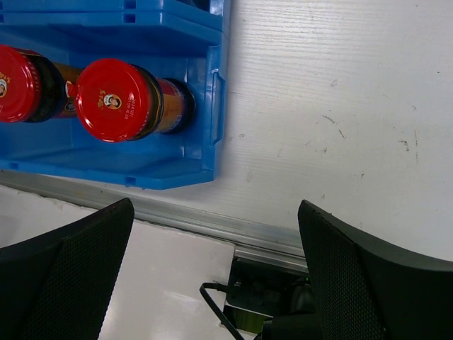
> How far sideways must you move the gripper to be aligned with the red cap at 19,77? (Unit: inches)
left 7
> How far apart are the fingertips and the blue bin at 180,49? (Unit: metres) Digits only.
0.22
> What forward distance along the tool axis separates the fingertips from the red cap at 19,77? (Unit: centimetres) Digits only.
13
